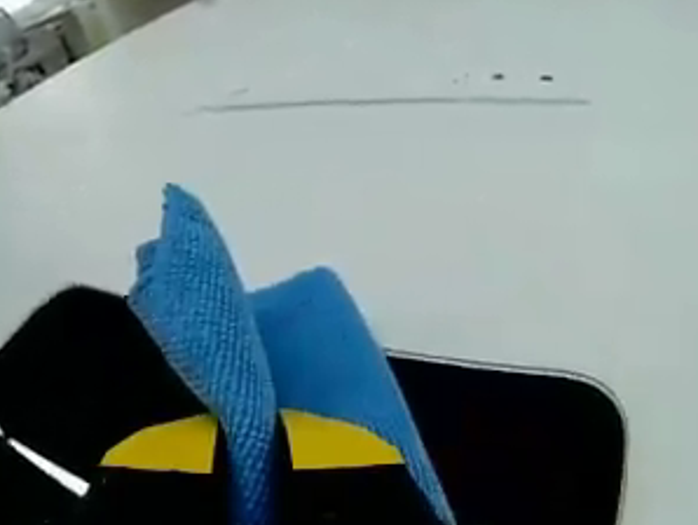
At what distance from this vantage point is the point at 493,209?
0.672 ft

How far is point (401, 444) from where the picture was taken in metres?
0.114

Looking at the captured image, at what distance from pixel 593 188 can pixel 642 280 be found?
0.058 m

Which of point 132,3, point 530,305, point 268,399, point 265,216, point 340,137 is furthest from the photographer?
point 132,3

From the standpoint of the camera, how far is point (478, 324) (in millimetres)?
160

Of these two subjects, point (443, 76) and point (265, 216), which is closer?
point (265, 216)

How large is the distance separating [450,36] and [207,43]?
317 mm

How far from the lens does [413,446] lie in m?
0.116

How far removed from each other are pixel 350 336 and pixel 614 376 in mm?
84

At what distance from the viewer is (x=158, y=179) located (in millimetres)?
279

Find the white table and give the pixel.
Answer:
(666, 158)

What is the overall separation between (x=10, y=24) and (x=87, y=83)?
354.8 centimetres

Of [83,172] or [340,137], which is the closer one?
[340,137]

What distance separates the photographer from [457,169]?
0.760ft

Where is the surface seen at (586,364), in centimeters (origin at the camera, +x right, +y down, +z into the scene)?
(7.5, 3.3, 13.9)

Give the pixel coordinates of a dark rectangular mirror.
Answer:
(516, 444)

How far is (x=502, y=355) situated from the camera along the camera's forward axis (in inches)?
5.87

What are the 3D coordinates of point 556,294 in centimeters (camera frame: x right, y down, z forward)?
(7.3, 1.3, 16.3)

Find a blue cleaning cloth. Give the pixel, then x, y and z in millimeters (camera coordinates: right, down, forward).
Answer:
(247,336), at (-23, 17, 113)

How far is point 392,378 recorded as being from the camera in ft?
0.416
